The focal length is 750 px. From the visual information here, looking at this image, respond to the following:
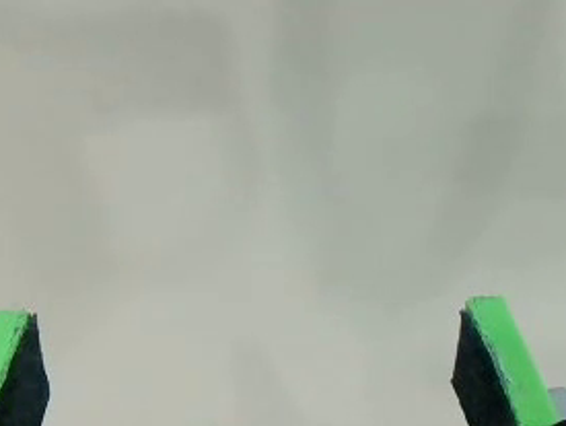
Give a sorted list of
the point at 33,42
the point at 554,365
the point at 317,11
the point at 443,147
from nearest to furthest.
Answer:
the point at 33,42
the point at 317,11
the point at 443,147
the point at 554,365

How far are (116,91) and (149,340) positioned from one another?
93 millimetres

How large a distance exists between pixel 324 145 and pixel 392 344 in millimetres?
88

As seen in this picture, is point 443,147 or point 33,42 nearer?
point 33,42

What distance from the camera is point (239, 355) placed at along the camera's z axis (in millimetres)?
285

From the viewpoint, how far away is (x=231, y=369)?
28.5cm

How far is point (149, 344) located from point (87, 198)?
0.198 ft

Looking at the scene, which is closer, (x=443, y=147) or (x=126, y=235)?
(x=126, y=235)

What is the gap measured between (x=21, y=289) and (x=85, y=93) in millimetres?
75

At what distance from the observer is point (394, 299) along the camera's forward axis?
294mm

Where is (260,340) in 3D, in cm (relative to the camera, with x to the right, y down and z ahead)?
(-0.8, 4.9, 28.5)

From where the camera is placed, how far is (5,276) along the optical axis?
10.13 inches

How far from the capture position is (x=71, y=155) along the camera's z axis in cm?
25.3

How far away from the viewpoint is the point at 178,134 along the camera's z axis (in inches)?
10.24

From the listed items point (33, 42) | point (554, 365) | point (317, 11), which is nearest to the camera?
point (33, 42)

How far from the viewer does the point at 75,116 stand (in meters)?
0.25

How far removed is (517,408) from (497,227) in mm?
198

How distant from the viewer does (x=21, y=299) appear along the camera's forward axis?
0.26 metres

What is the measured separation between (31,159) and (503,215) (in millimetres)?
185

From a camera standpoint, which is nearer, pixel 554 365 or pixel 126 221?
pixel 126 221

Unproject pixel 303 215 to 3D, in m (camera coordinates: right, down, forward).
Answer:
(0.008, 0.001, 0.277)

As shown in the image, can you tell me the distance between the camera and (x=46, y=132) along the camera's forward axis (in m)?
0.25

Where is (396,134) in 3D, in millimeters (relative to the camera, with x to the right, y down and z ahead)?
(43, -29, 279)
